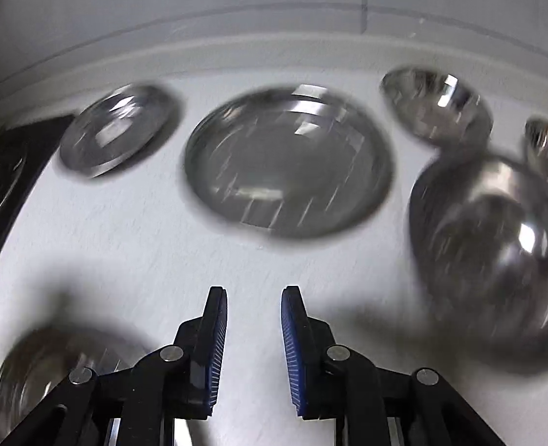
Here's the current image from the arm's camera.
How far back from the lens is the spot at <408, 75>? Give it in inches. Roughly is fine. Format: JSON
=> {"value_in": 12}
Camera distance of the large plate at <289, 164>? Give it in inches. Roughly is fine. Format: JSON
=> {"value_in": 11}
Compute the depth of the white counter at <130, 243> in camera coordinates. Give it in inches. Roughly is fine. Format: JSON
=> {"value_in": 10}
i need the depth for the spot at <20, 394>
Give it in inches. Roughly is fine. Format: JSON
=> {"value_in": 6}
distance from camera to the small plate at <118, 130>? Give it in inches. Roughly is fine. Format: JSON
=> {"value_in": 14}
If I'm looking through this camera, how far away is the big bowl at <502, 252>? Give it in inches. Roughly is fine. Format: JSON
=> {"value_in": 8}
